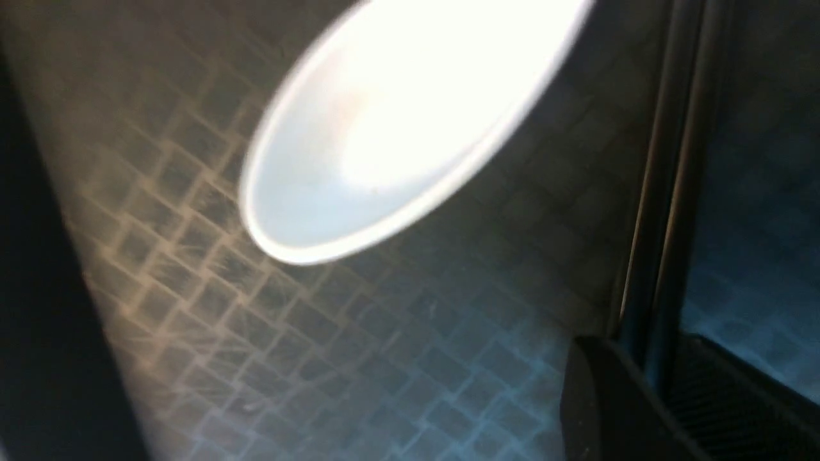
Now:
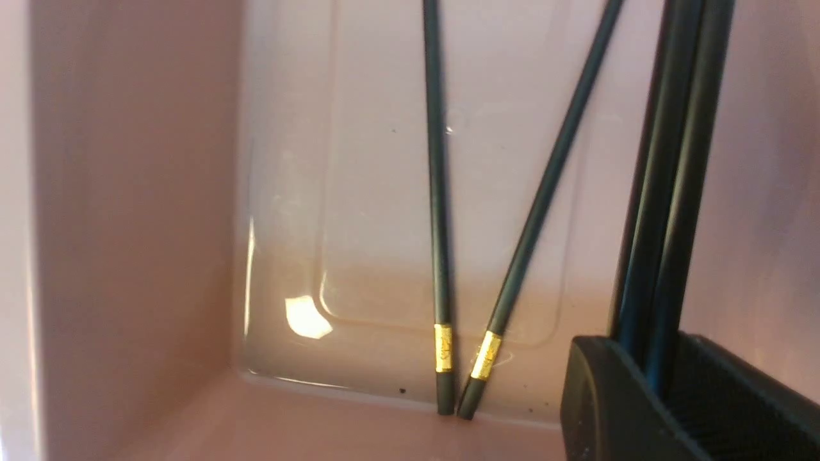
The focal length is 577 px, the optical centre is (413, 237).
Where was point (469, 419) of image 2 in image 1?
out of view
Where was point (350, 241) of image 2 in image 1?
out of view
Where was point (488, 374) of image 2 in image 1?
out of view
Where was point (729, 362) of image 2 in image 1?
on the gripper
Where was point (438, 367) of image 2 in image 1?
out of view
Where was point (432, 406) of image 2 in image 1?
out of view
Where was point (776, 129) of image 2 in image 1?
out of view
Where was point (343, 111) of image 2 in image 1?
out of view
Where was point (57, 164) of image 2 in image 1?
out of view
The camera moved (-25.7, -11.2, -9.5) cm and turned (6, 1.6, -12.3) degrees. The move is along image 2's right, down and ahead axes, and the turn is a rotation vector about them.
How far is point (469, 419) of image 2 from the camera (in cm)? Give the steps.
Match in image 1: out of view, so can't triangulate
Depth ≈ 23.8 cm
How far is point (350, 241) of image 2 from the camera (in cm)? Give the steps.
Match in image 1: out of view, so can't triangulate
Depth ≈ 23.6 cm
